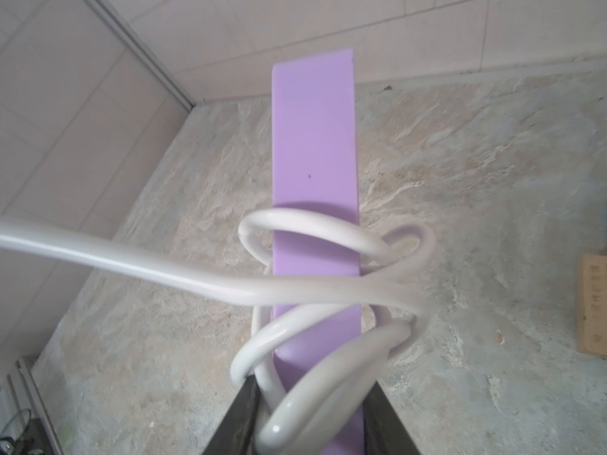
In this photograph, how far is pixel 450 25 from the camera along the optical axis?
0.34 meters

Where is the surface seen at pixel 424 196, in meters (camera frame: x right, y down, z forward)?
(0.154, -0.035, 0.321)

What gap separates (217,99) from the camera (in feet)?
2.28

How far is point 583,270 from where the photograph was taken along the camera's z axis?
20.8 centimetres

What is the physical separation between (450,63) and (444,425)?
0.43 meters

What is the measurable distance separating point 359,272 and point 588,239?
285 mm

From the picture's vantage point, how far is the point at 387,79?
432 millimetres

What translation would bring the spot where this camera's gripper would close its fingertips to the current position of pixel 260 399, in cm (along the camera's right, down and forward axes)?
(-1.5, -1.1, -2.3)

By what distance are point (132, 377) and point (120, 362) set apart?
0.171ft

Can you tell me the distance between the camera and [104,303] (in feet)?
1.81

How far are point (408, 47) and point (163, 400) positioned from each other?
1.976 ft

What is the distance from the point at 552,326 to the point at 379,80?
0.39 m

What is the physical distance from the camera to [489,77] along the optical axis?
14.03 inches

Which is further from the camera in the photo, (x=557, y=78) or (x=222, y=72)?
(x=222, y=72)

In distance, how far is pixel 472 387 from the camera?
218mm

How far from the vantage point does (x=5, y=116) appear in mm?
544

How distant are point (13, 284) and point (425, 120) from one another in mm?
903

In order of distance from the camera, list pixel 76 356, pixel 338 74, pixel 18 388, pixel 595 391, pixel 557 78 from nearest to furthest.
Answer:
pixel 338 74
pixel 595 391
pixel 557 78
pixel 76 356
pixel 18 388

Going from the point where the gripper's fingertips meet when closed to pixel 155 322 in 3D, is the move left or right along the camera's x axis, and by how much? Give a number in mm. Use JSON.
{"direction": "left", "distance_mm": 264}

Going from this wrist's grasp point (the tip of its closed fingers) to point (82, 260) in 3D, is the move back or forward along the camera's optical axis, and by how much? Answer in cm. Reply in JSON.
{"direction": "back", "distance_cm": 3.4}

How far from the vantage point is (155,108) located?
2.442 ft

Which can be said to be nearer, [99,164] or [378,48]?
[378,48]

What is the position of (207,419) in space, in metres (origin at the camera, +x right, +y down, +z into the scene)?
(-0.124, 0.233, 0.322)

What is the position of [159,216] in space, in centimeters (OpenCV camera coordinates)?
(-33.6, -2.3, 60.7)

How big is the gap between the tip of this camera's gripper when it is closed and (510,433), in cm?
21.9

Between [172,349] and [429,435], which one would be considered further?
[172,349]

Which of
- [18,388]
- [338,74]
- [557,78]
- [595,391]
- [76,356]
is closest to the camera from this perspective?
[338,74]
